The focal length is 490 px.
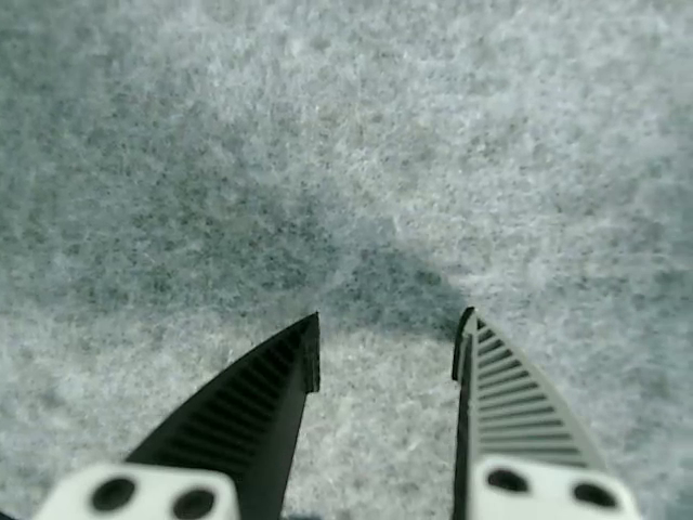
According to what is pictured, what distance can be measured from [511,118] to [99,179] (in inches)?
3.82

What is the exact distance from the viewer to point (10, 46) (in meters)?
0.110

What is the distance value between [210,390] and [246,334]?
0.031 metres

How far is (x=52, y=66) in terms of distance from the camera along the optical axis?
4.37 inches

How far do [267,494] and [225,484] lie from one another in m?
0.020

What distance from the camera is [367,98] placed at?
110 mm

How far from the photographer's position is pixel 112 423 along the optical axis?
13.4 centimetres

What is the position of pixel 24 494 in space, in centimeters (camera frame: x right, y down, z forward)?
(-9.4, 6.8, 14.2)

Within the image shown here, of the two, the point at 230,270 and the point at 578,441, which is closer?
the point at 578,441

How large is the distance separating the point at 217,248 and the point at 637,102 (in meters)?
0.102

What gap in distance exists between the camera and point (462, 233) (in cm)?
11.7

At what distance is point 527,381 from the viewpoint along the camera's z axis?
9.6 cm

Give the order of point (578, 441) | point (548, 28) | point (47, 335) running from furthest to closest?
point (47, 335)
point (548, 28)
point (578, 441)

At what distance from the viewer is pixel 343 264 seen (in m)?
0.120

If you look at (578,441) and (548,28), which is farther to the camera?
(548,28)

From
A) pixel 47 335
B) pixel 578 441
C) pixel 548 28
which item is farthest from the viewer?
pixel 47 335

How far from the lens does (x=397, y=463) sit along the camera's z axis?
134 millimetres

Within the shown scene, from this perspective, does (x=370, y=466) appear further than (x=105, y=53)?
Yes

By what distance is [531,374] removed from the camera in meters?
0.098

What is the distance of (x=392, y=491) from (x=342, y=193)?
84mm

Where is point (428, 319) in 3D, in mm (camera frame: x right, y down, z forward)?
(21, 15, 123)

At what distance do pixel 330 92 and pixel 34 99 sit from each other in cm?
6.9

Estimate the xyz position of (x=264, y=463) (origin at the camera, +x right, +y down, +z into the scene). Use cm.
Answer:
(-1.5, 3.6, 8.8)
